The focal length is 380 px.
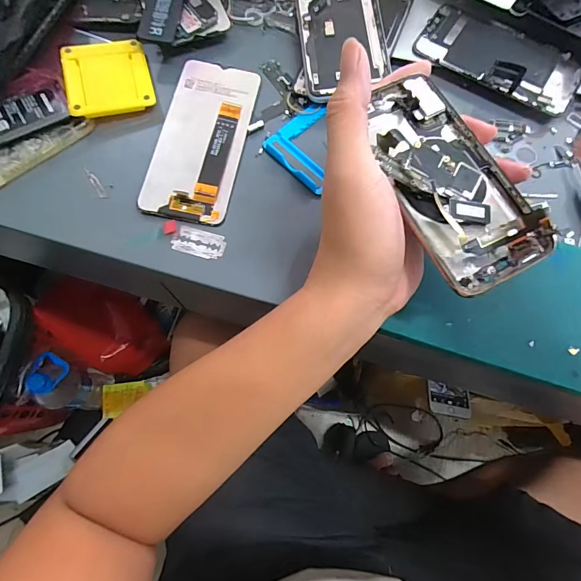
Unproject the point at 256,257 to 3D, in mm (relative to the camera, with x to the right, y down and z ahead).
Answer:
(-27, -26, 299)

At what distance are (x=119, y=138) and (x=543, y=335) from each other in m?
0.366

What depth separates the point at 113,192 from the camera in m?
0.311

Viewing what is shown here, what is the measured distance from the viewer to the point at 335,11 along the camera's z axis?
1.128 feet

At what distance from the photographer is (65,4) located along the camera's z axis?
35.1 cm

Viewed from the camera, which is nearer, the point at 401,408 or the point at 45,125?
the point at 45,125

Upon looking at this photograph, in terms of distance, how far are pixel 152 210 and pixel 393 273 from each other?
0.641 ft

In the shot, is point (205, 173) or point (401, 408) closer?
point (205, 173)

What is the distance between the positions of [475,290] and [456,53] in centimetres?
26.7

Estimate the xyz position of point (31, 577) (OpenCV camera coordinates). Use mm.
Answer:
(-151, 168, 220)

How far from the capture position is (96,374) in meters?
0.881

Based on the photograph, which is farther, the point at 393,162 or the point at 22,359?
the point at 22,359

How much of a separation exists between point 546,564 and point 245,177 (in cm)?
56.4

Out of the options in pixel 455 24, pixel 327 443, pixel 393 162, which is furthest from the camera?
pixel 327 443

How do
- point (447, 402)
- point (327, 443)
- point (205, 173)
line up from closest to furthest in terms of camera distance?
point (205, 173)
point (447, 402)
point (327, 443)

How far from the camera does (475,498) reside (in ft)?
1.646

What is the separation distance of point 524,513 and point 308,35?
605 mm

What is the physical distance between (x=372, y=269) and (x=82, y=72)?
31.3cm

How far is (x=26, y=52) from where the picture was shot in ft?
1.077

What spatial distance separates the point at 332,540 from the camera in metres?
0.455

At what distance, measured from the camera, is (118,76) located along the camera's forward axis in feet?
1.081

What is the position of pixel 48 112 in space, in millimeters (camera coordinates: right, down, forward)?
(-206, -152, 321)

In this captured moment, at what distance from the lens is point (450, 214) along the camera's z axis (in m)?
0.209
